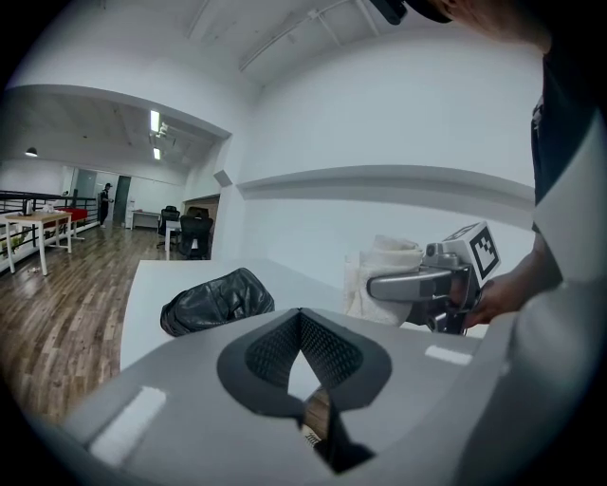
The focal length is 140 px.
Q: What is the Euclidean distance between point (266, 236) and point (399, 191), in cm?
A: 115.1 cm
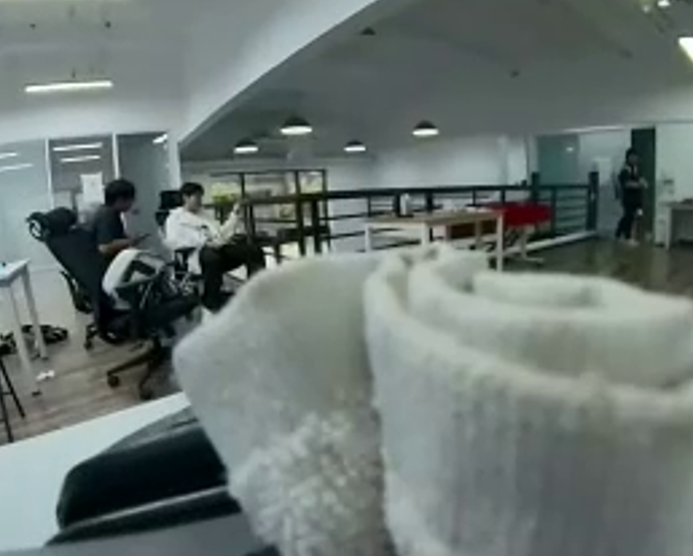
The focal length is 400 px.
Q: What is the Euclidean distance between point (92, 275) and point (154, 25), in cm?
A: 469.0 cm
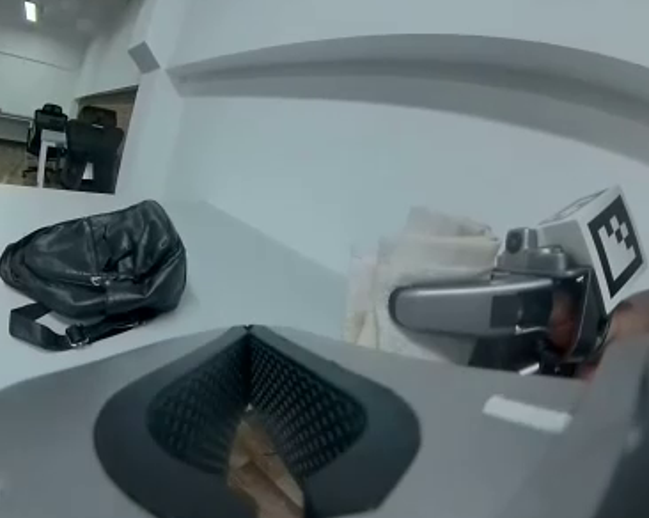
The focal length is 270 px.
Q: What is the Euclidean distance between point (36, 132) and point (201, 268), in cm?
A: 394.7 cm
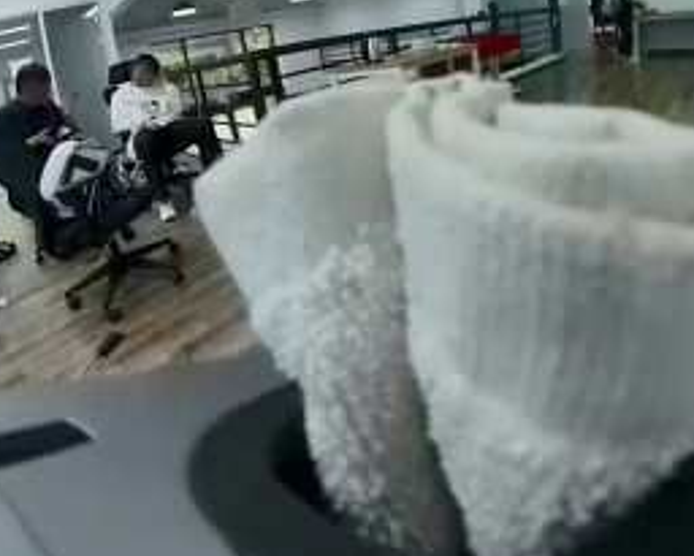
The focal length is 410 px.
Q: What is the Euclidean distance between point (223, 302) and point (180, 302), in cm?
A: 24.1 cm
